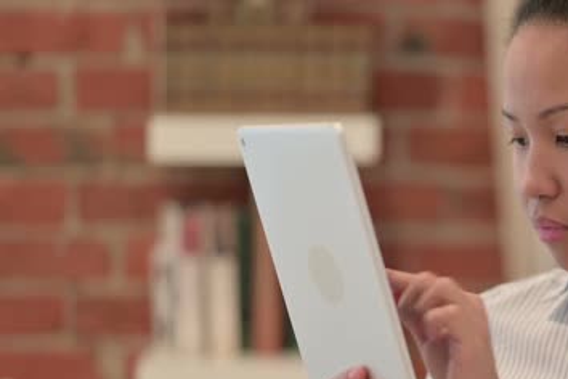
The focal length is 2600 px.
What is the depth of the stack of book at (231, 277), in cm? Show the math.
Opposite edges: (226, 202), (226, 355)
True span ≈ 23.4 cm
Span in pixels = 355 − 202 = 153 px
Distance = focal length × true span ÷ span in pixels = 2600 × 23.4 ÷ 153 = 397.6 cm
